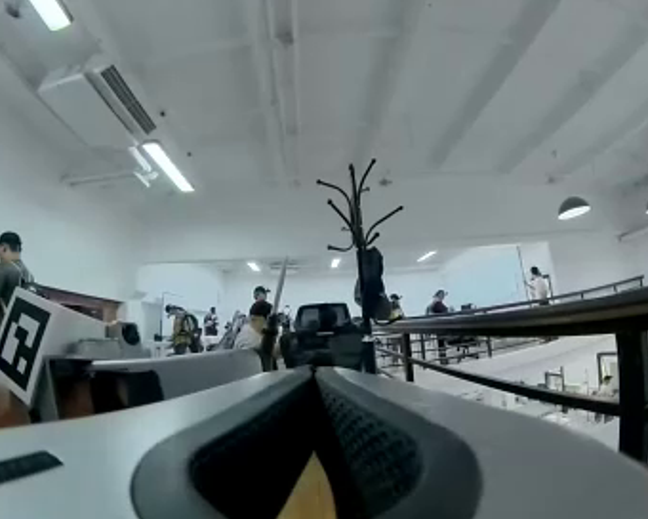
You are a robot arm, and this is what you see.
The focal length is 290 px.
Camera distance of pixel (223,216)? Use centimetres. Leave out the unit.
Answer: 535.1
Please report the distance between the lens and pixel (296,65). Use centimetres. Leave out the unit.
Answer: 271.1
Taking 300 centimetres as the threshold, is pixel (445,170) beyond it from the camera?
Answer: Yes
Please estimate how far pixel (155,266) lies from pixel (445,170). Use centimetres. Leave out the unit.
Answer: 622.2
